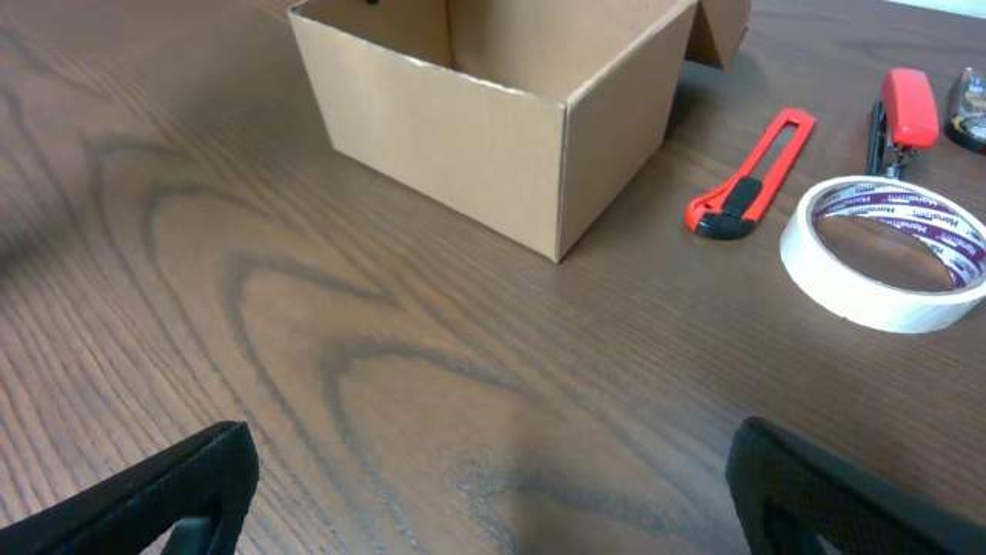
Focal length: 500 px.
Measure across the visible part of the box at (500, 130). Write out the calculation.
Actual size ≈ 22.4 cm
Endpoints: (328, 130), (664, 130)
Apparent size = 664 - 328 = 336 px
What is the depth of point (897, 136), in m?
0.275
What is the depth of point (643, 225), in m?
0.297
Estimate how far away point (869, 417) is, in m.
0.217
